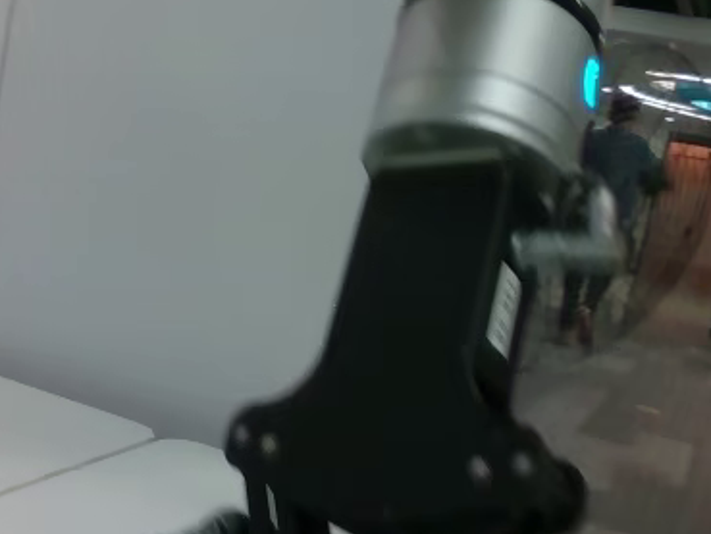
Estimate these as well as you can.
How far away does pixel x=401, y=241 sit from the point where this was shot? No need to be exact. About 33 centimetres
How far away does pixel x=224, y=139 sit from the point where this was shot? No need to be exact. About 100 centimetres
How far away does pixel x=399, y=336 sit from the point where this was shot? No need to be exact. About 32 centimetres
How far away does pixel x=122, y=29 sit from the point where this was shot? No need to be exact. About 102 centimetres
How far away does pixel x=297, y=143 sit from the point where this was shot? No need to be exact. About 98 centimetres
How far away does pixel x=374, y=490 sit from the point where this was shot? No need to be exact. About 30 centimetres
